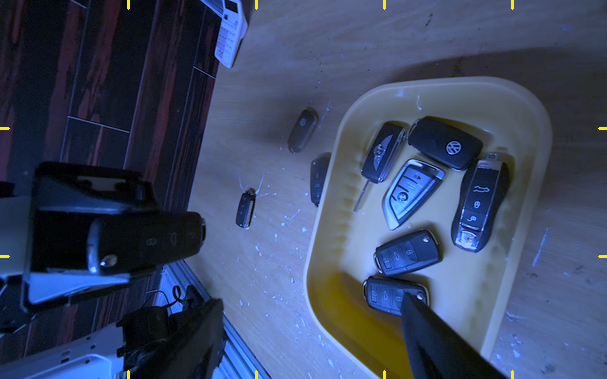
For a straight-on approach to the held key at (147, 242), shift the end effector 9.7 centimetres to the left and 0.4 centimetres up.
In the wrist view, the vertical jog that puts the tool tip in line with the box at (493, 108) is 6.4 centimetres up.
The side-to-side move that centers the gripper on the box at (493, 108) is 15.2 centimetres to the right.
